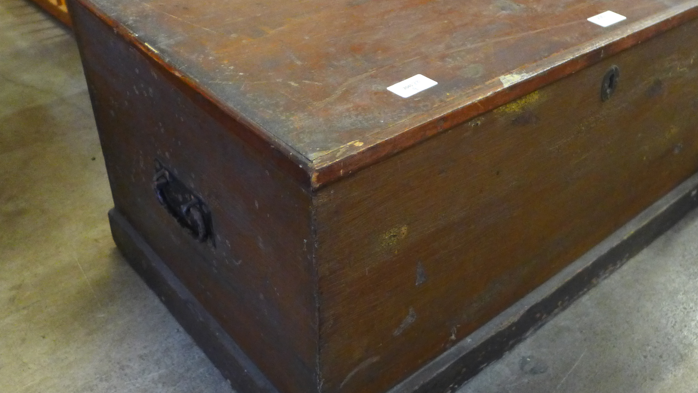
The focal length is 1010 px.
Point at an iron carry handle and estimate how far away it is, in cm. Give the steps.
Position in the image: (182, 204)
Edges: (155, 171), (210, 239)
Apparent size = √((210 - 155)² + (239 - 171)²) = 87 px
Real size ≈ 11.4 cm
Distance = focal length · real size / apparent size = 1010 · 11.4 / 87 = 132.3 cm
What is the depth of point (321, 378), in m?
1.212
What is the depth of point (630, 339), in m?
1.530
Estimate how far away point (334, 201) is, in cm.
107.7
